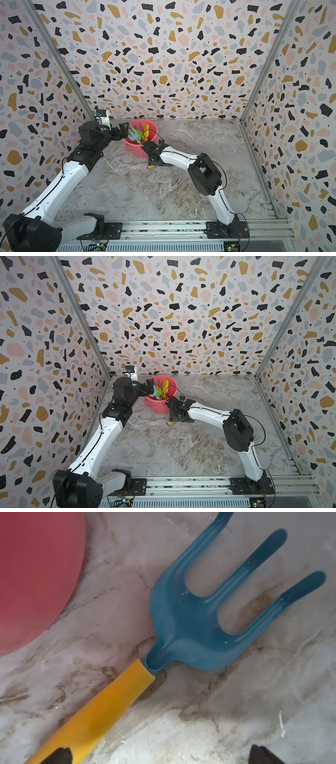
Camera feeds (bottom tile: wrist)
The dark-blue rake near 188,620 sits 2.9 in from the gripper's fingertips.
